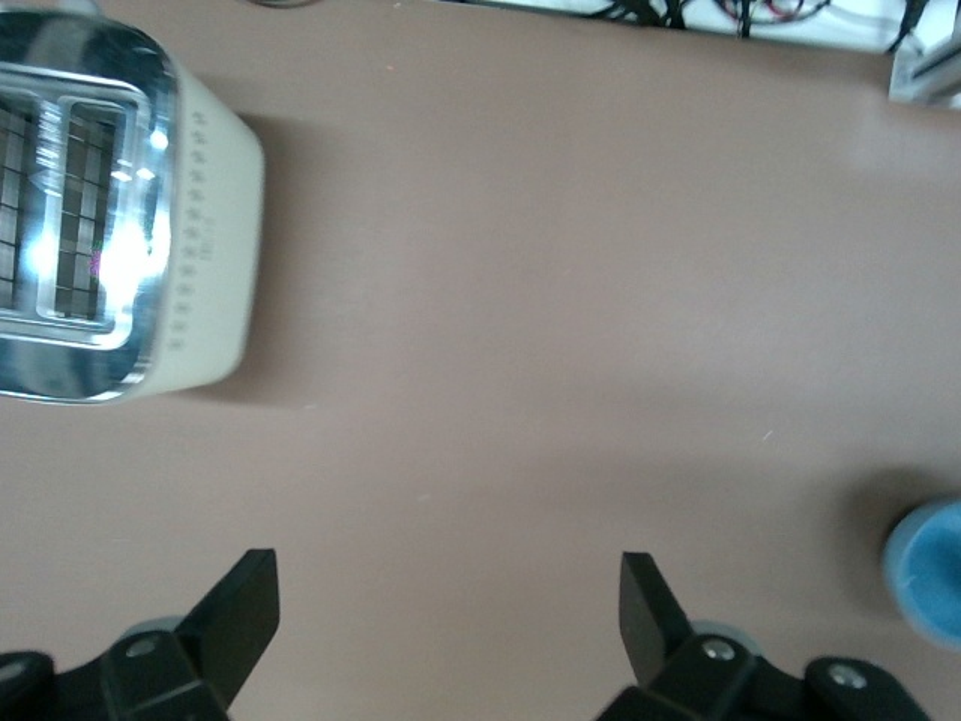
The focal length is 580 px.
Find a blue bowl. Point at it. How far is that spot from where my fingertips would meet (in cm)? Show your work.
Where the fingertips would meet: at (448, 587), depth ≈ 16.4 cm
Blue bowl: at (922, 549), depth ≈ 53.6 cm
Forward = object depth − fingertip depth = 53.6 − 16.4 = 37.2 cm
Right of the fingertips ≈ 41.7 cm
Down from the fingertips ≈ 10.7 cm
Total distance = √(forward² + right² + down²) = √(37.2² + 41.7² + 10.7²) = 56.9 cm
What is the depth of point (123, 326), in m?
0.38
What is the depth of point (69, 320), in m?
0.38
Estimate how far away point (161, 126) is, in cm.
36.8
